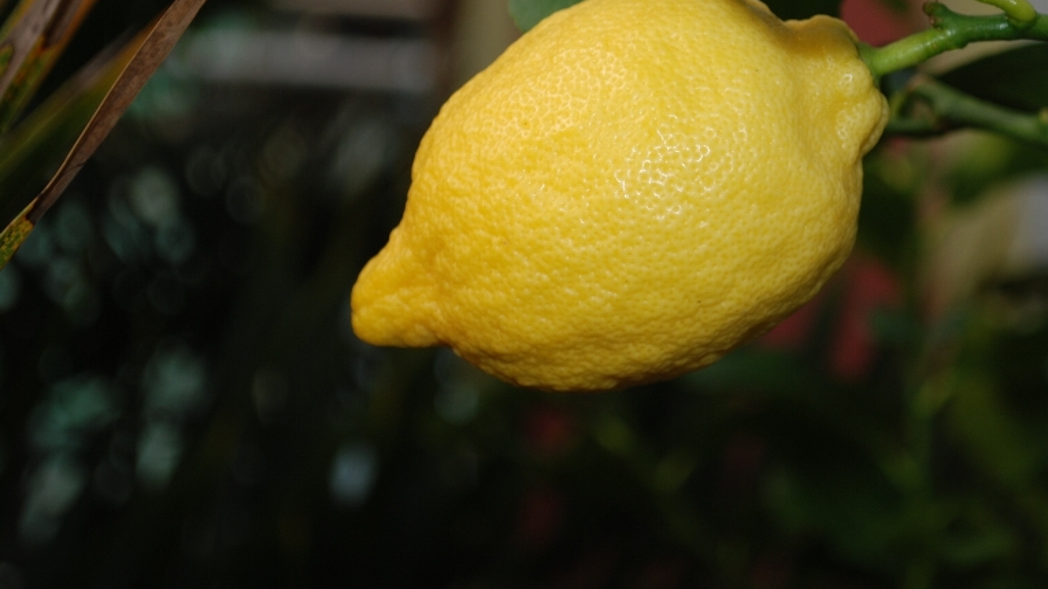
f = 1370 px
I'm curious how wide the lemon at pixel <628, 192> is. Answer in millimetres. 61
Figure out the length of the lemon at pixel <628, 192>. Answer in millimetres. 93
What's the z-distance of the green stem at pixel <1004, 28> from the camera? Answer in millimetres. 226
